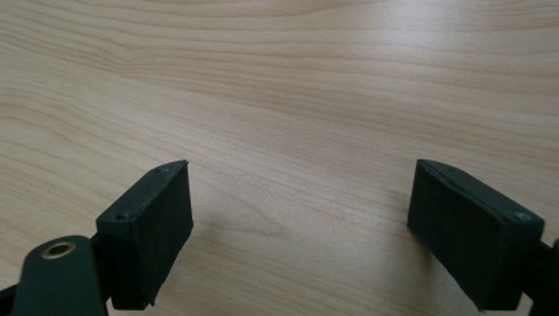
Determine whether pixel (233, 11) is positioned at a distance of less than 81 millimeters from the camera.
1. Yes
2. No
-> 2.
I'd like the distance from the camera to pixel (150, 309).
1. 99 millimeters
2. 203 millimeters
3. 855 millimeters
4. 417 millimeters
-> 1.
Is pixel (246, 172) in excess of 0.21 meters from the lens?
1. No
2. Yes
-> 1.
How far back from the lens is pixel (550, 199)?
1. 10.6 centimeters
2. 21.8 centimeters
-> 1.
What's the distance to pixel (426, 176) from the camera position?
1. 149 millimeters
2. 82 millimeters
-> 2.
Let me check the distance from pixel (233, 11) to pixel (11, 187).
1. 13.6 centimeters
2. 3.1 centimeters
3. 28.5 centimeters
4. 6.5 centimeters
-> 1.
